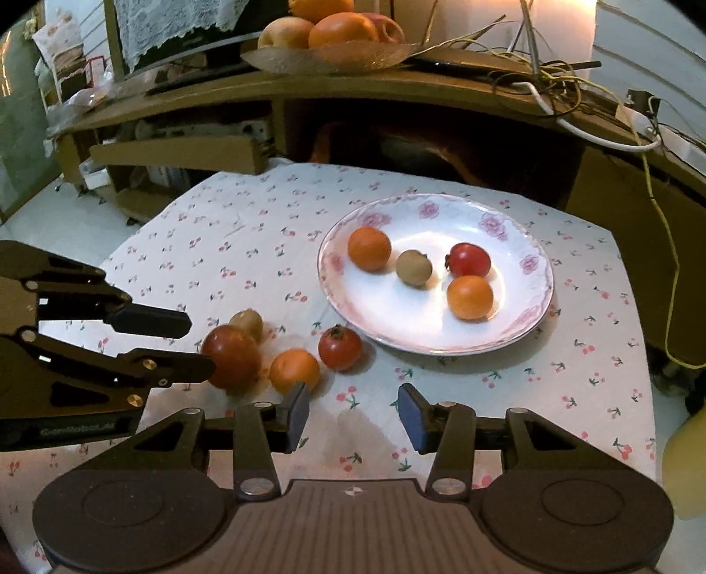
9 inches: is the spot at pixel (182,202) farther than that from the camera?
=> Yes.
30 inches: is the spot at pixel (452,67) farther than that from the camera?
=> No.
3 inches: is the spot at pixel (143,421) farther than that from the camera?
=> Yes.
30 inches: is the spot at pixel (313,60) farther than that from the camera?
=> No.
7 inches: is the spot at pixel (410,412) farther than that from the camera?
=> No.
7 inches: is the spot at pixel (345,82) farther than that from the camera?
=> Yes.
